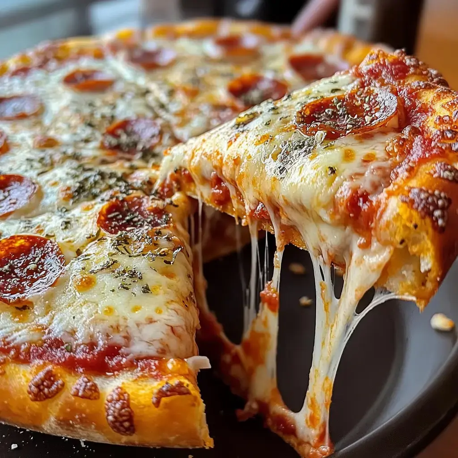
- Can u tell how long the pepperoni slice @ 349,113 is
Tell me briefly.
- About 39mm.
